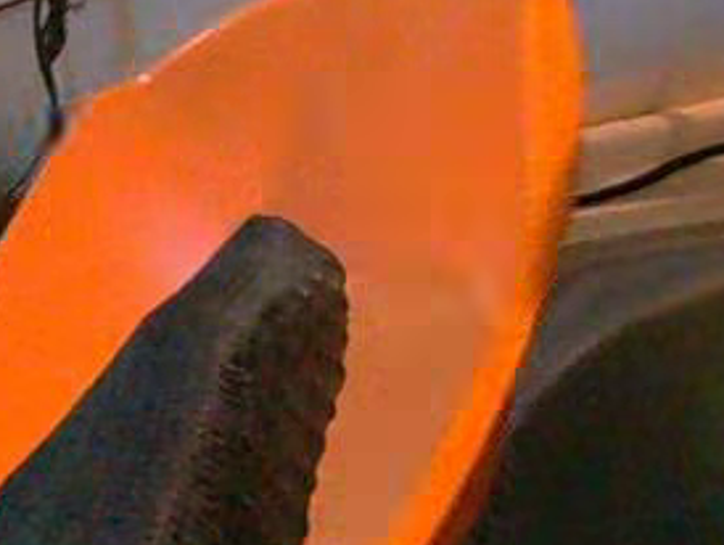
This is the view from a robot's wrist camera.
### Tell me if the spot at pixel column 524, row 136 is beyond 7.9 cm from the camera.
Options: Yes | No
Yes

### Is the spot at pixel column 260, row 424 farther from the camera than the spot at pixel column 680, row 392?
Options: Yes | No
No

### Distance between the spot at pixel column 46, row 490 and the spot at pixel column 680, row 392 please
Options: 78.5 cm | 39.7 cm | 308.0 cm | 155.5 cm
39.7 cm

